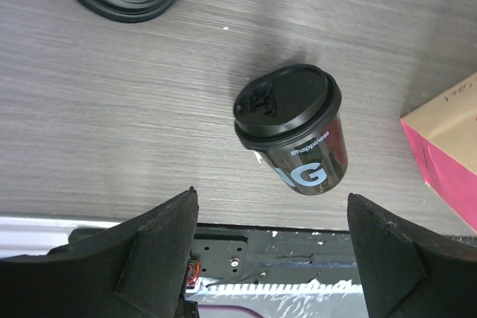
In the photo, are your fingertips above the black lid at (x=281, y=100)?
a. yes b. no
b
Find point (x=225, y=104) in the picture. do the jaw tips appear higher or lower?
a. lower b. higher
a
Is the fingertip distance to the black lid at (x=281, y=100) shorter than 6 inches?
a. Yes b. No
a
